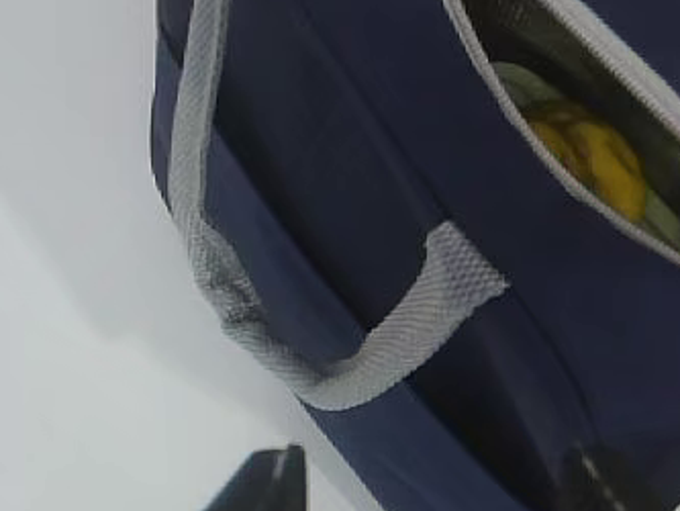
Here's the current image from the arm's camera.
[INFO] point (215, 350) depth value: 42.3 centimeters
[INFO] point (158, 254) depth value: 44.0 centimeters
[INFO] point (111, 213) depth value: 44.8 centimeters
